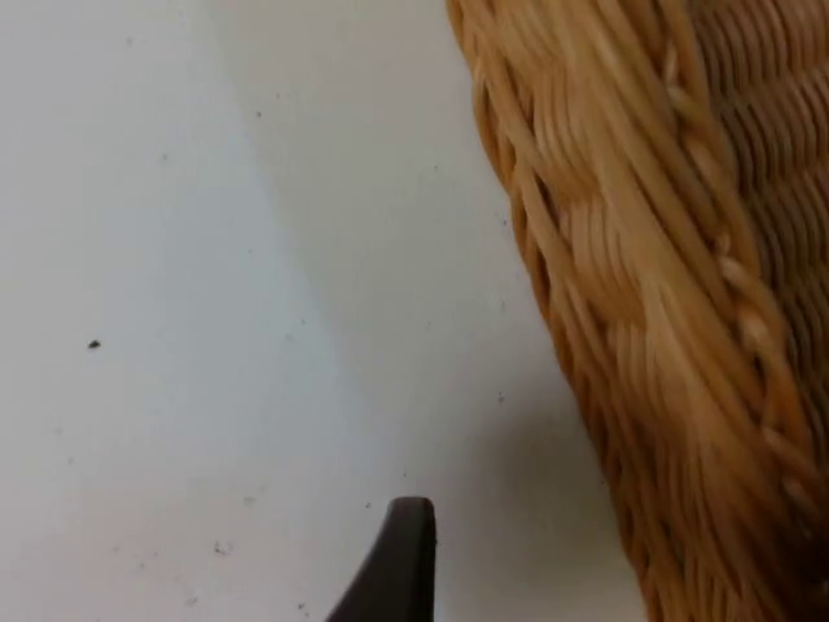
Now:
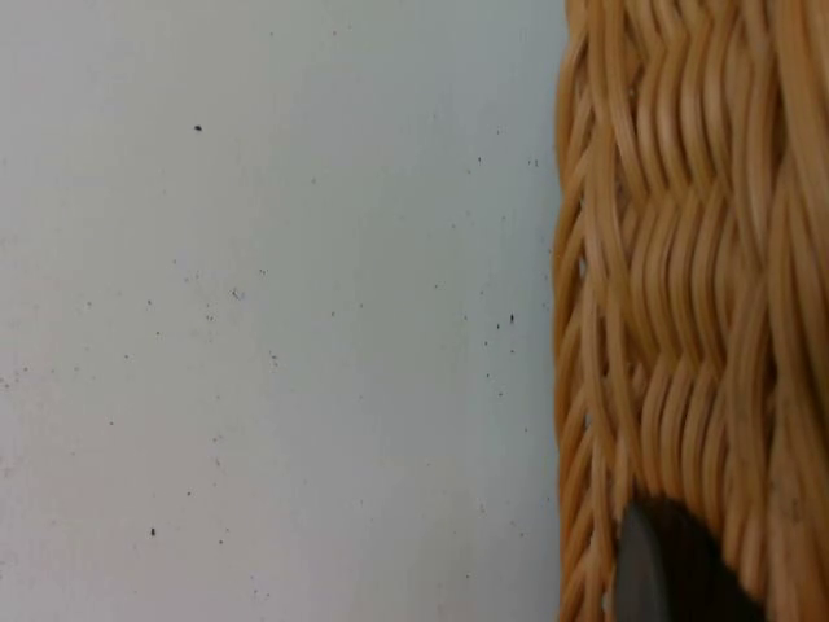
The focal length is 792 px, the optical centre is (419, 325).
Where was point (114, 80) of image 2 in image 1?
out of view
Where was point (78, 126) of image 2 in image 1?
out of view
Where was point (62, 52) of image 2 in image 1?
out of view
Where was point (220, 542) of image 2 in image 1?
out of view
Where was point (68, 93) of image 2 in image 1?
out of view
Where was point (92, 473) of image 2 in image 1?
out of view
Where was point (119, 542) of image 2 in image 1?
out of view
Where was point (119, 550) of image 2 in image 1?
out of view
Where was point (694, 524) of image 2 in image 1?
on the gripper
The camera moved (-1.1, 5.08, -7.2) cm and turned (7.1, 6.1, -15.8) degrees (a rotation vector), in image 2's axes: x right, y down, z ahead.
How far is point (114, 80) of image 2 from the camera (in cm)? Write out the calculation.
In image 1: out of view, so can't triangulate
Estimated depth ≈ 19.8 cm
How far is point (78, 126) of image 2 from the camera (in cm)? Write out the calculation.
In image 1: out of view, so can't triangulate
Estimated depth ≈ 19.4 cm
